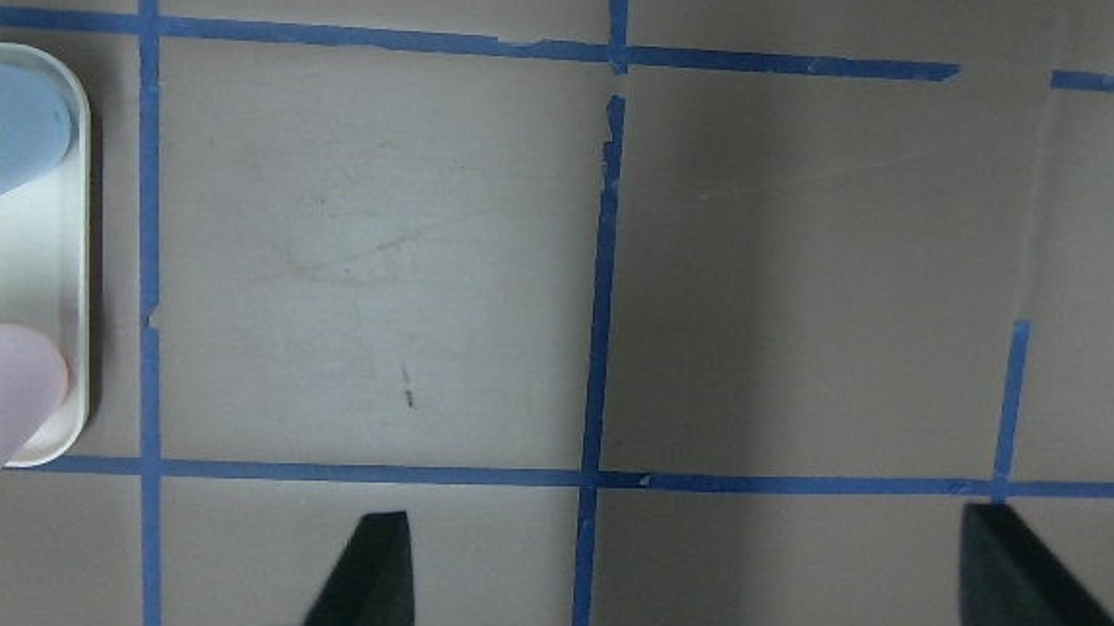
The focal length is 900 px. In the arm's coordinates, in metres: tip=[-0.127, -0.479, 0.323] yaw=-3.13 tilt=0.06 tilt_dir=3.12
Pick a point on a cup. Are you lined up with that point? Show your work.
Cup: at (28, 111)
Spot straight below the gripper: (605, 239)
Error right in the picture ≈ -0.264 m
Error up in the picture ≈ 0.076 m
Picture right, in the arm's axes = (cos(yaw), sin(yaw)) = (cos(-3.13), sin(-3.13)) = (-1.000, -0.012)
Picture up, in the arm's axes = (-sin(yaw), cos(yaw)) = (0.012, -1.000)
Move = error right * picture right + error up * picture up = -0.264 * (-1.000, -0.012) + 0.076 * (0.012, -1.000) = (0.265, -0.073) m
Target = tip + move = (-0.127, -0.479) + (0.265, -0.073) = (0.138, -0.552) m
Distance to move = sqrt(0.265^2 + (-0.073)^2) = 0.275 m
Lined up (within 0.02 m)? 0.275 >= 0.02, so no
